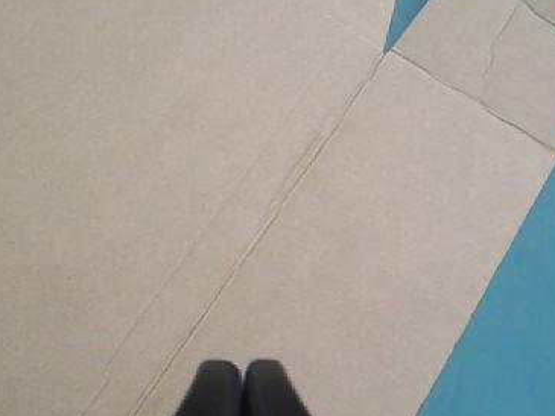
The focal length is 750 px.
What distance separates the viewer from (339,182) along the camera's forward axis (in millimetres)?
355

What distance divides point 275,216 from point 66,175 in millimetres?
96

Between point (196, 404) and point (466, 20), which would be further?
point (466, 20)

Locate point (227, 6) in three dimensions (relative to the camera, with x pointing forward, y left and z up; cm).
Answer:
(37.7, 2.5, 10.1)

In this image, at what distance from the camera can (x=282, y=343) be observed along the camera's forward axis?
0.32m

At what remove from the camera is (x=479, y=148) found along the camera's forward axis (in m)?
0.38

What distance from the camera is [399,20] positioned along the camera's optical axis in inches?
15.48

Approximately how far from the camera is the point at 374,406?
32.1 centimetres

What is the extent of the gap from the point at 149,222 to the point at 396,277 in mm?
114

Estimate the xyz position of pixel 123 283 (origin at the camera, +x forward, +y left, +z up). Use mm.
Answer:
(319, 66, -32)

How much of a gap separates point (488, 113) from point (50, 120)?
21.3 cm

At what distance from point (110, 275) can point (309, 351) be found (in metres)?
0.09

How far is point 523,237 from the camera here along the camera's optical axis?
36.2 centimetres

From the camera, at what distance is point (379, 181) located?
0.36m

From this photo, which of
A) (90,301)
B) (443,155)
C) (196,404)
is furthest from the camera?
(443,155)

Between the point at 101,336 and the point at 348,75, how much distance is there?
0.574ft

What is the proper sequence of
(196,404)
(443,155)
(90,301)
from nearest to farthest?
(196,404) < (90,301) < (443,155)

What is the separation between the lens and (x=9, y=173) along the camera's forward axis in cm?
32.7

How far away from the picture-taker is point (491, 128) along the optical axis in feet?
1.25

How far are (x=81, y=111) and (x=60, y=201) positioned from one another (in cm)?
4.5

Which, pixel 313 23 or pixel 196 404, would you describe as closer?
pixel 196 404

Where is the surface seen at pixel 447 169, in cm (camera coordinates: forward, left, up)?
(36.8, -8.2, 1.9)
